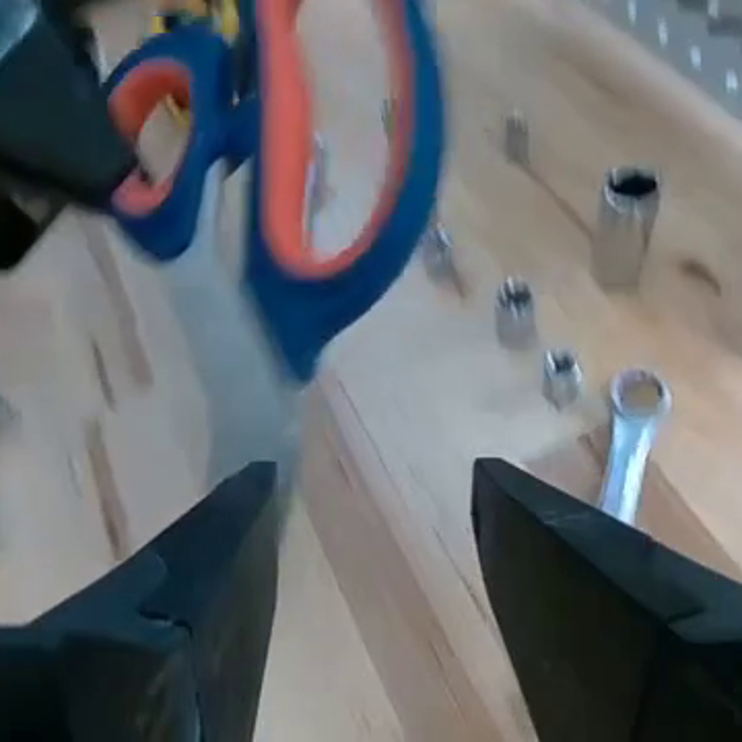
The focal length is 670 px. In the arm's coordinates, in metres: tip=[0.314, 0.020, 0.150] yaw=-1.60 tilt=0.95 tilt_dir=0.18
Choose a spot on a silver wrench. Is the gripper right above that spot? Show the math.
Silver wrench: pixel (625, 446)
Spot straight below the gripper: (476, 656)
Gap right in the image ~ 0.066 m
Gap up in the image ~ 0.073 m
Image right, in the arm's axes = (cos(yaw), sin(yaw)) = (cos(-1.60), sin(-1.60)) = (-0.029, -1.000)
Image up, in the arm's axes = (-sin(yaw), cos(yaw)) = (1.000, -0.029)
Move = gap right * image right + gap up * image up = 0.066 * (-0.029, -1.000) + 0.073 * (1.000, -0.029) = (0.071, -0.068) m
New position = tip + move = (0.314, 0.020) + (0.071, -0.068) = (0.385, -0.048) m
Distance to move = sqrt(0.071**2 + (-0.068)**2) = 0.098 m
Lined up (within 0.02 m)? 0.098 >= 0.02, so no
